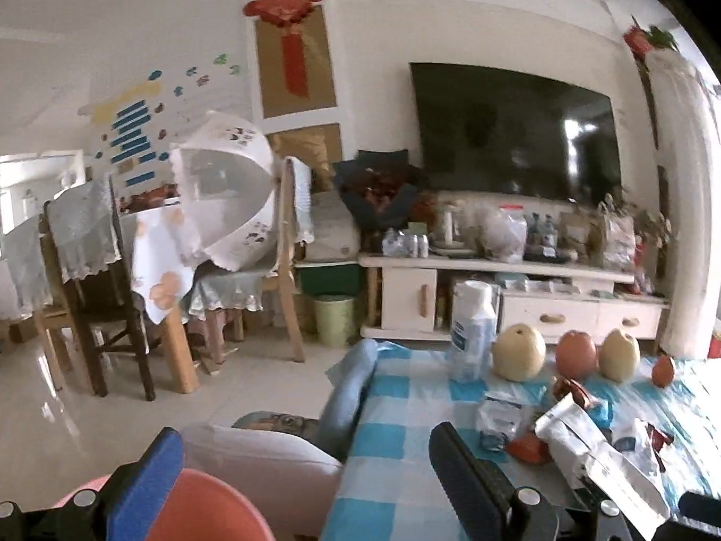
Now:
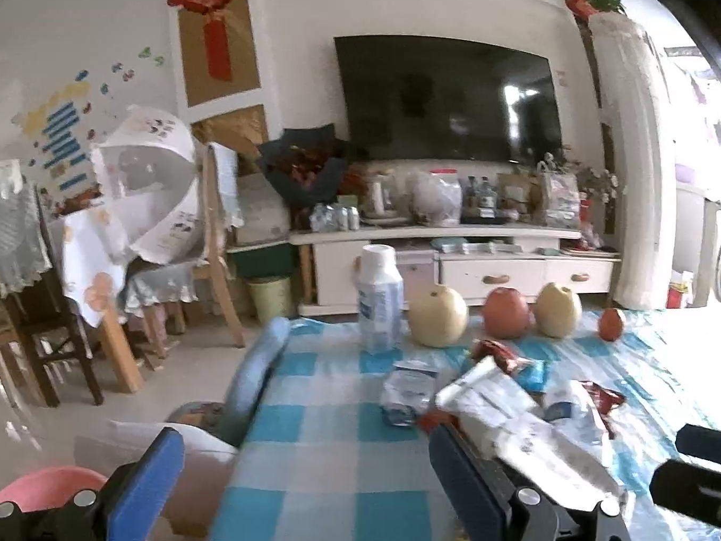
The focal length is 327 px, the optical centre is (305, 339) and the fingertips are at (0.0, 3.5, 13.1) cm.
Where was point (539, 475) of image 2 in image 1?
[614, 495]
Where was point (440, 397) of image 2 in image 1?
[537, 426]
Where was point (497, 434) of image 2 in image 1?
[585, 459]
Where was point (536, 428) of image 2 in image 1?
[612, 456]
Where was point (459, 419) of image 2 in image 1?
[549, 445]
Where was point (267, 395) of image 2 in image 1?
[365, 413]
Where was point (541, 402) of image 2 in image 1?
[609, 437]
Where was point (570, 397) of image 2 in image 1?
[634, 433]
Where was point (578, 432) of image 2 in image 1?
[638, 464]
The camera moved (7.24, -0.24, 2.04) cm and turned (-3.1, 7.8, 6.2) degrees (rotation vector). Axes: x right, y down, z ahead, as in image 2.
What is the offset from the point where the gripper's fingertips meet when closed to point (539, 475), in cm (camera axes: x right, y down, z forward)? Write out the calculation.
In image 1: (614, 495)
Lens distortion: too large to triangulate
Estimated depth ≈ 14.9 cm
Right of the camera ≈ 14.3 cm
Down from the camera ≈ 8.3 cm
From the fingertips = (right, down, depth) - fingertips = (14.3, 8.3, 14.9) - (0.0, 3.5, 13.1) = (14.3, 4.8, 1.8) cm
Would closing now pinch that exact spot? no
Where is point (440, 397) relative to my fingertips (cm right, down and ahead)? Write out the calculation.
In image 1: (537, 426)
Lens distortion: too large to triangulate
Estimated depth ≈ 23.5 cm
Right of the camera ≈ 10.5 cm
Down from the camera ≈ 4.5 cm
From the fingertips = (right, down, depth) - fingertips = (10.5, 4.5, 23.5) - (0.0, 3.5, 13.1) = (10.5, 1.0, 10.4) cm
Would closing now pinch that exact spot? no
